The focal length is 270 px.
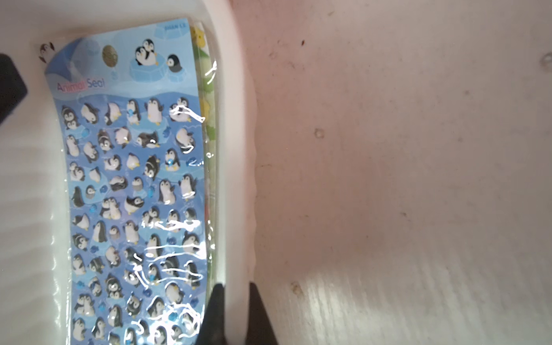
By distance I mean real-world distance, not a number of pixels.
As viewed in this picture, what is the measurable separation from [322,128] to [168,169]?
7.8cm

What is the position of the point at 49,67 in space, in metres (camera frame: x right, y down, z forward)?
(-0.124, -0.054, 0.124)

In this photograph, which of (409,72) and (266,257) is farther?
(266,257)

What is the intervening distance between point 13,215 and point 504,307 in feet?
0.759

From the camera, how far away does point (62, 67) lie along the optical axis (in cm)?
12.3

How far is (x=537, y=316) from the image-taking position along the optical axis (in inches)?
4.56

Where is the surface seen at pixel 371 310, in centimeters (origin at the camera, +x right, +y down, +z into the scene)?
(4.0, 5.6, 13.1)

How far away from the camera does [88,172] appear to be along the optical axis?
137 mm

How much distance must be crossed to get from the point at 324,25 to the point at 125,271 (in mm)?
159

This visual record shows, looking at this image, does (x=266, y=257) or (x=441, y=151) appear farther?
(x=266, y=257)

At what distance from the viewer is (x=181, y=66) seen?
0.386ft

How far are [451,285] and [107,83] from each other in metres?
0.176

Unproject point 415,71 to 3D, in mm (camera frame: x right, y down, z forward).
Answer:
(57, -40, 118)

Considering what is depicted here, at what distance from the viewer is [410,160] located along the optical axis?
0.398 ft

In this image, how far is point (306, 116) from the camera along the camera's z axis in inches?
5.11

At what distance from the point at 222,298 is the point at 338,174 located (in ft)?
0.236

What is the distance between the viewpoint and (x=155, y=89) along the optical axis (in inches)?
4.77

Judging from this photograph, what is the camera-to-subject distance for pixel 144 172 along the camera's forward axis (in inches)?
5.16

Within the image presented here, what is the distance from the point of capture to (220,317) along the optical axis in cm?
7.8

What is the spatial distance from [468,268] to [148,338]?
154 mm
